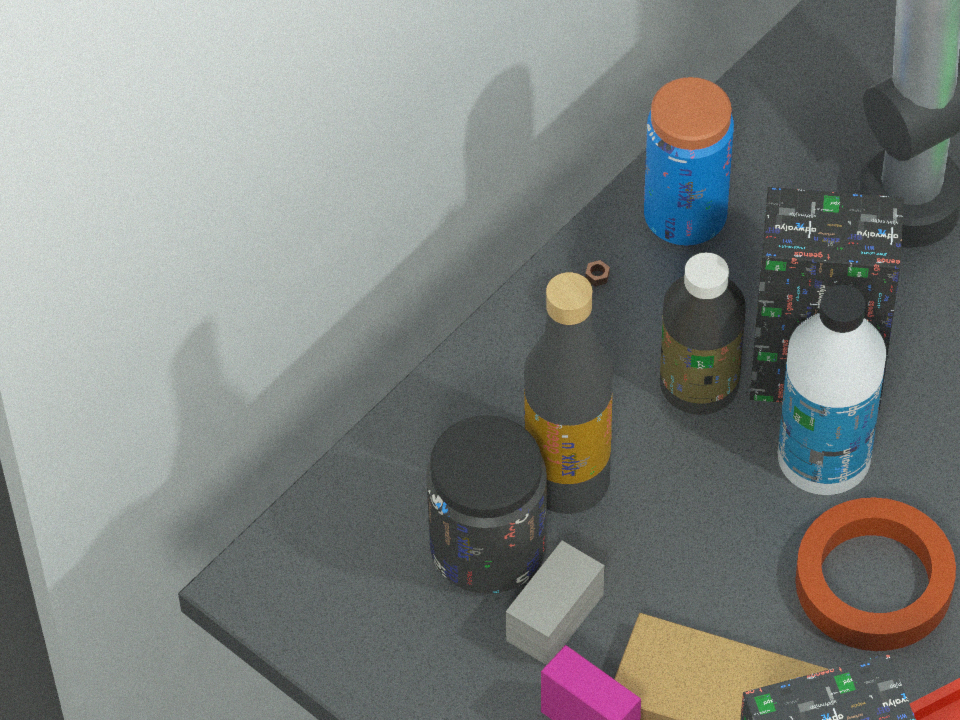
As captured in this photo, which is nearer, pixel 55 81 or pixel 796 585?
pixel 55 81

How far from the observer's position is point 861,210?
2.383m

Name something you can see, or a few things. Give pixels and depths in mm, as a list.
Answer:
- bottle (702, 337): 2425 mm

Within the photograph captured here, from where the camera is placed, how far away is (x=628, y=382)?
8.273 feet

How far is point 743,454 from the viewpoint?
2.486 metres

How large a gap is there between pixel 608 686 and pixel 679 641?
0.084 m

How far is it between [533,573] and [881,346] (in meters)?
0.288

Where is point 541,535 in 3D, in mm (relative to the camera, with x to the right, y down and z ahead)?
(42, 120, 2401)

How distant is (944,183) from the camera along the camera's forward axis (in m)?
2.572

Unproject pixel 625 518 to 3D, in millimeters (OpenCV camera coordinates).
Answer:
(102, 111, 2459)

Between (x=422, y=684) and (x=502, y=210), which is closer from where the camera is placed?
(x=422, y=684)

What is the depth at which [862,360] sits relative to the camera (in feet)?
7.710

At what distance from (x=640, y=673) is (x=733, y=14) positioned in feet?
2.709

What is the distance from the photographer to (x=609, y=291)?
2566 millimetres

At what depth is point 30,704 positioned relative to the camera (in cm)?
329.5

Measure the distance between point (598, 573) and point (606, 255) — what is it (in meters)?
0.297

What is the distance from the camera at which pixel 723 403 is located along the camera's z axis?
8.209ft

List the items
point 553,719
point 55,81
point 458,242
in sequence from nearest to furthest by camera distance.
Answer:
point 55,81, point 553,719, point 458,242
